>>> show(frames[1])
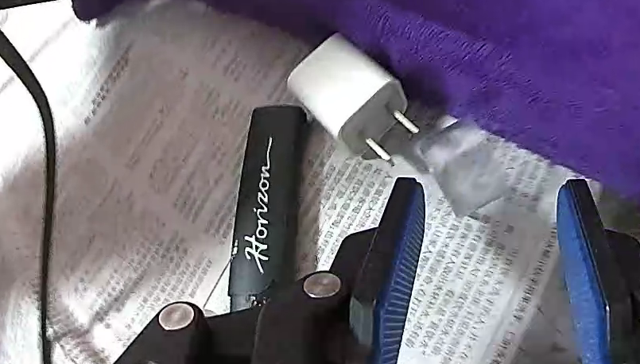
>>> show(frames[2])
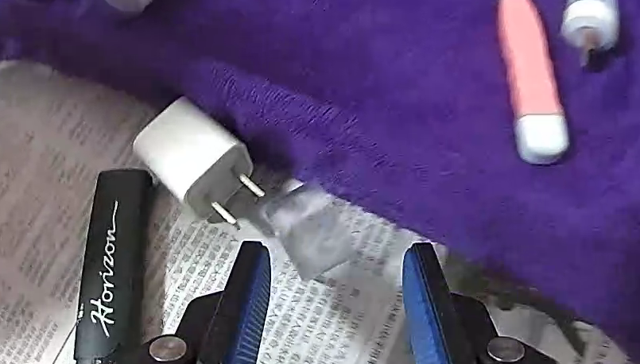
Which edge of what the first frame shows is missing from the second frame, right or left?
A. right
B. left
B

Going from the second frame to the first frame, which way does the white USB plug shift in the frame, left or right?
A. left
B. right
B

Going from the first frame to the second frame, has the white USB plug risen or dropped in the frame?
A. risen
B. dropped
B

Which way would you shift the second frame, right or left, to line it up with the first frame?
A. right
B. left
A

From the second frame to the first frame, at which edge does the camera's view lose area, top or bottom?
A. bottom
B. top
B

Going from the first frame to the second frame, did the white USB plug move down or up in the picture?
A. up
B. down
B

